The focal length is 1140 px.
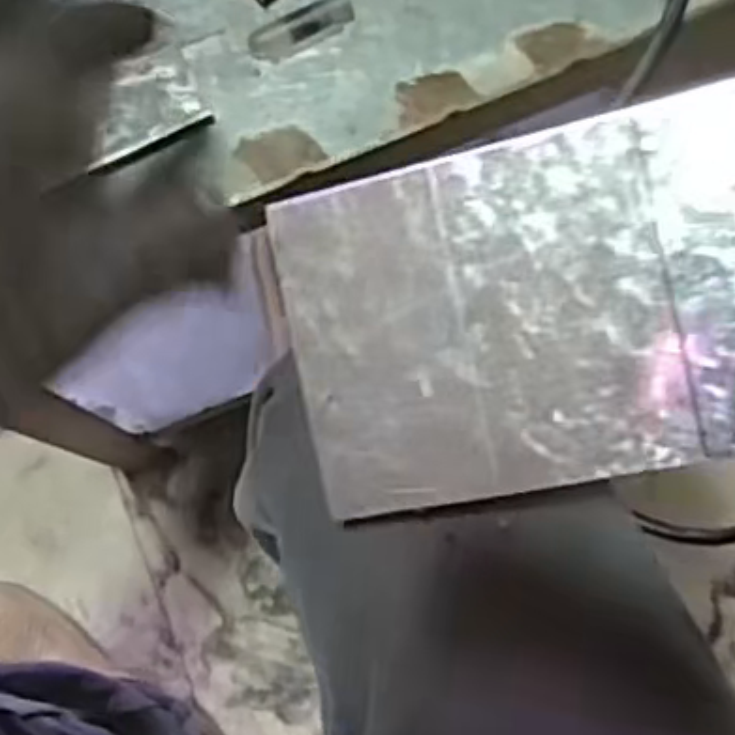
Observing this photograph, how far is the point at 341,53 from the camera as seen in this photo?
47.4 centimetres

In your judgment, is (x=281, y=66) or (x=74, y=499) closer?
(x=281, y=66)

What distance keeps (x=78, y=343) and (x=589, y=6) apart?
0.889 ft

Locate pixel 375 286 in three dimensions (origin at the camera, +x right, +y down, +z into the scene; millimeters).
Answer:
(2, -24, 341)

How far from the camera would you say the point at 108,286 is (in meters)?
0.318

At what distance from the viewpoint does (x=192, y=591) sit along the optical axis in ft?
3.164

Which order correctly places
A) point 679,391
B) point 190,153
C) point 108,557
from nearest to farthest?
point 679,391
point 190,153
point 108,557

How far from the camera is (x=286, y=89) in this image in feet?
1.544

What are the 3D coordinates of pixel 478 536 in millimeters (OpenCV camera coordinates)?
(36, 55, 374)

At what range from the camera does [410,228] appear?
0.337 metres

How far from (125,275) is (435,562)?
0.454 feet

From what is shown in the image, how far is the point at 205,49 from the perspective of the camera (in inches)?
18.65

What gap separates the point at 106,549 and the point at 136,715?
0.650 feet

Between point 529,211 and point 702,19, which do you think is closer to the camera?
point 529,211

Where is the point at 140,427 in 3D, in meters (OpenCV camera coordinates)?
(-0.170, 0.045, 0.847)

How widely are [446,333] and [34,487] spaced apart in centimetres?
71.6

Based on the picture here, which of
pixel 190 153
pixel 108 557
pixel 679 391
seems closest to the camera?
pixel 679 391

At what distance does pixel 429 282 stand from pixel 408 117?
150mm

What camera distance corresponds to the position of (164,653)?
0.962 metres

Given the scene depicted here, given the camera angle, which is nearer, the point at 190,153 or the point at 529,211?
the point at 529,211

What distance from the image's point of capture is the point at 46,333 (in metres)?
0.314

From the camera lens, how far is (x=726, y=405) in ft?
1.042

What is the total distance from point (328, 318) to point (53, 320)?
0.267 ft
